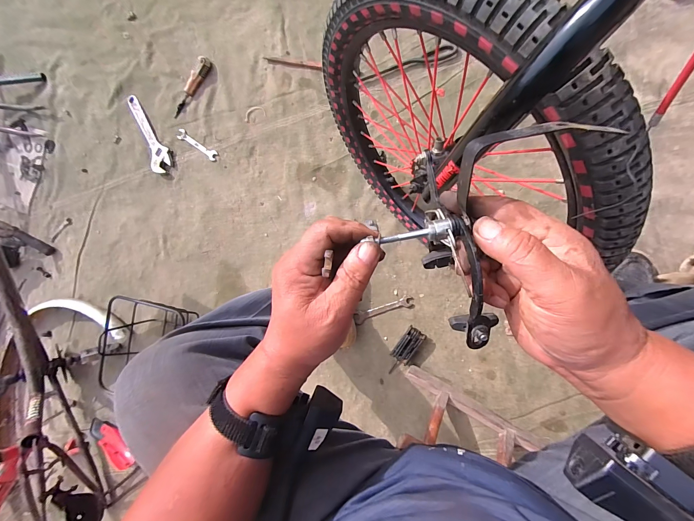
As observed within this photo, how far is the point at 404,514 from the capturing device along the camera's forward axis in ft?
0.778

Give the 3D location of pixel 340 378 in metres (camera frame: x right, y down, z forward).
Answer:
(-0.015, 0.293, 0.748)

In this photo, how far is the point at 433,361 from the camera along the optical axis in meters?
0.698

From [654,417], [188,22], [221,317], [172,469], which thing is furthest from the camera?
[188,22]

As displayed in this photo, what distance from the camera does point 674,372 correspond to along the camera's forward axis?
0.164 meters

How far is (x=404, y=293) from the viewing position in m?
0.718

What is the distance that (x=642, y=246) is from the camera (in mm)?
587

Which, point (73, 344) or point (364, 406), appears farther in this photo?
point (73, 344)

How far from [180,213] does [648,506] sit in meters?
0.984

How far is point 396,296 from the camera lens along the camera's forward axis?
722 millimetres

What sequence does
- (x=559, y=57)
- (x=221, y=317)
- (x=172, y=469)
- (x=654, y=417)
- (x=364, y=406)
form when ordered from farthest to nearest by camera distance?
(x=364, y=406) → (x=221, y=317) → (x=172, y=469) → (x=559, y=57) → (x=654, y=417)

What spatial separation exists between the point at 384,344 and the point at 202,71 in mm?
858

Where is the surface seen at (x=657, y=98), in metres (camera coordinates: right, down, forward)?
(0.600, -0.312, 0.582)

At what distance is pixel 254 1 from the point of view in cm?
80.0

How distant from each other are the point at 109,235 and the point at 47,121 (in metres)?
0.392

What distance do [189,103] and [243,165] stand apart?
0.237 m

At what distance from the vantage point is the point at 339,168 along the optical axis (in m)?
0.759

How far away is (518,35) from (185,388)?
0.417 m

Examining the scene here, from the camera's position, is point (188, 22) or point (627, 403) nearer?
point (627, 403)

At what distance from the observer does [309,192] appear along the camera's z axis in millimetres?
773

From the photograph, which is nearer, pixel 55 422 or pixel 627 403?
pixel 627 403

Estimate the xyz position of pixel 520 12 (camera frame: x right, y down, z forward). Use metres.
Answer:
(0.126, -0.179, 0.218)

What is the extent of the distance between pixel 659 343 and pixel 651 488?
80 millimetres
